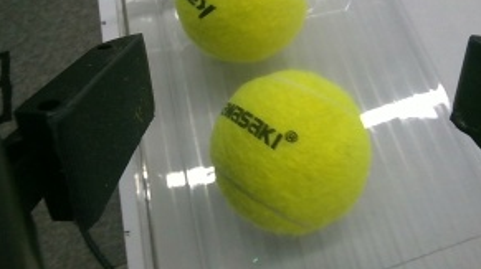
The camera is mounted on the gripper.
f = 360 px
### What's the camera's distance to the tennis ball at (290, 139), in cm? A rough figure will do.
13

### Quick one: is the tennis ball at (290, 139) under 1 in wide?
Nope

